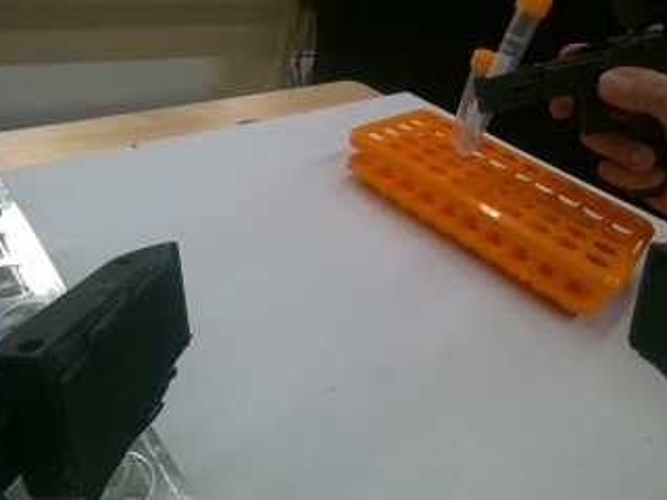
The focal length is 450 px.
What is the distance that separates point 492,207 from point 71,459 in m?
0.32

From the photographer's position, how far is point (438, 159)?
0.38 metres

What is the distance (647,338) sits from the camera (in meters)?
0.08

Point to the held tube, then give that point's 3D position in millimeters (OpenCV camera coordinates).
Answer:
(515,36), at (123, -144, 296)

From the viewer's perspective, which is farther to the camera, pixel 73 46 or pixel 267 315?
pixel 73 46

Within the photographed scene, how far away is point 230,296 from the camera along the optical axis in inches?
11.26

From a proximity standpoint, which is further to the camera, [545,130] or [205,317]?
[545,130]

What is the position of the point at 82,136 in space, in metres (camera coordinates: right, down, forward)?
(-0.238, -0.108, 0.443)

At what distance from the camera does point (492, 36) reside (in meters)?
1.13

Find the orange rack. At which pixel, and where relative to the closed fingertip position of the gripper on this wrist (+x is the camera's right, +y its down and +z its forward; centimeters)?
[513,196], offset (12.7, -4.4, 24.1)

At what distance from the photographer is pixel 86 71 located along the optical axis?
216.6cm

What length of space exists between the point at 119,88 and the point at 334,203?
2068mm

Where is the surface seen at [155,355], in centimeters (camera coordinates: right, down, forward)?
(-3.0, 1.8, 7.9)

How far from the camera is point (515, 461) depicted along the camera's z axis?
0.751 feet

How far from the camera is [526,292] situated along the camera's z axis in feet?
1.10

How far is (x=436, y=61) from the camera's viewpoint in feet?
4.24

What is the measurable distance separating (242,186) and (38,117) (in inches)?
70.74

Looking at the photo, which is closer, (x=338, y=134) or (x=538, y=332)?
(x=538, y=332)

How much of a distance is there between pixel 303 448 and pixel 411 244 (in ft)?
0.63
